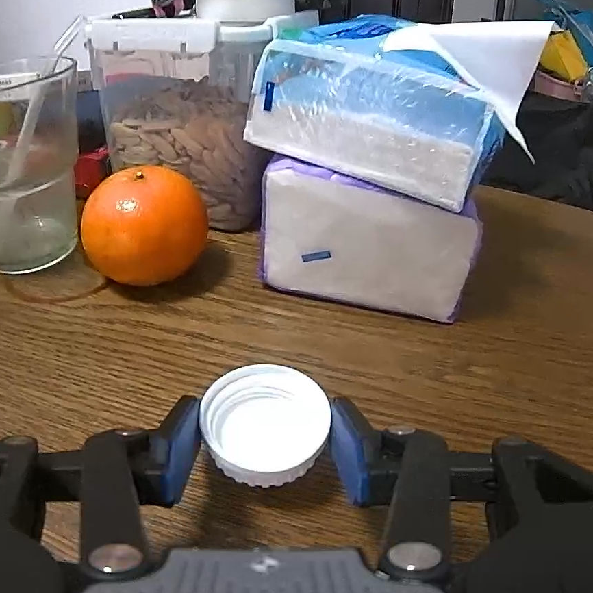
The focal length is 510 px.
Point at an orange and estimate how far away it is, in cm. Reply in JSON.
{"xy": [146, 220], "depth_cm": 23.7}
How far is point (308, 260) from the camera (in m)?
0.246
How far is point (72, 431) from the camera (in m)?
0.187
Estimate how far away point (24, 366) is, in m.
0.214
